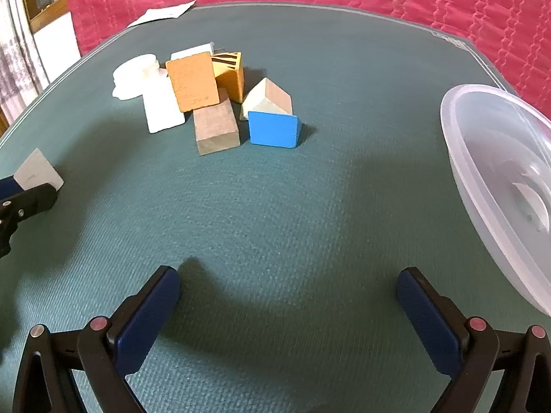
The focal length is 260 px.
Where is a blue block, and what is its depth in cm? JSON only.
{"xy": [269, 130], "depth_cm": 15.5}
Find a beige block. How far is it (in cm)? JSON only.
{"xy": [266, 96], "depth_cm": 16.9}
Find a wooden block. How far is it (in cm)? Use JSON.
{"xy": [193, 75], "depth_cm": 14.8}
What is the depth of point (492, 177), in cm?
15.0
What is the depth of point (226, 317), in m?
0.10
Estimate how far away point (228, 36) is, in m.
0.30
